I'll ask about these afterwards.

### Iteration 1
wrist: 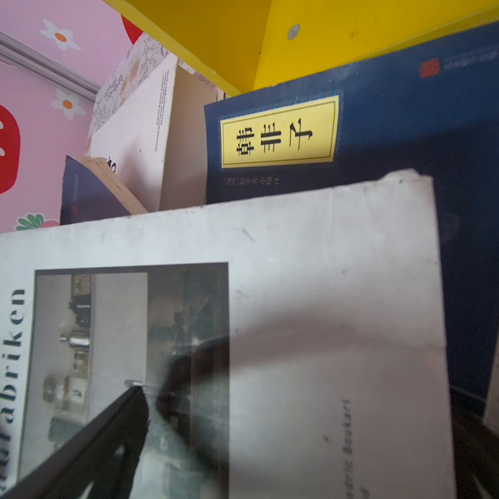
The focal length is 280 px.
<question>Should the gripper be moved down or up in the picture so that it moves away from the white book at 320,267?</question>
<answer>down</answer>
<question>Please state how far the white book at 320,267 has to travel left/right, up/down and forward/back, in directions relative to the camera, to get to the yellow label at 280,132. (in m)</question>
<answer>left: 0.013, up: 0.066 and forward: 0.074</answer>

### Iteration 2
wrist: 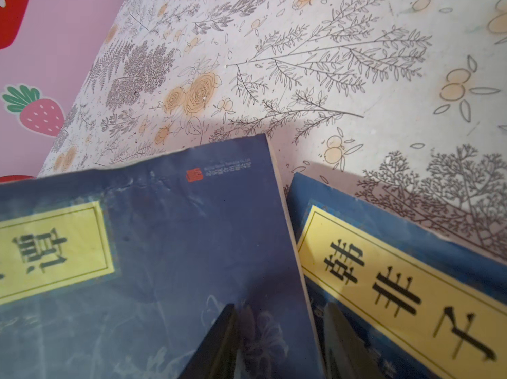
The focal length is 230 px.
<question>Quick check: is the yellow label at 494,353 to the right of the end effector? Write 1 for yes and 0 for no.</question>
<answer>1</answer>
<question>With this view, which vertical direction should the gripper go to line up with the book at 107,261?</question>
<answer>up</answer>
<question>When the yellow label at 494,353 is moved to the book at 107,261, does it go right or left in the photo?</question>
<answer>left</answer>
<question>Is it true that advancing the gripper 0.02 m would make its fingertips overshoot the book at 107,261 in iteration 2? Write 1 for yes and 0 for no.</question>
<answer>1</answer>
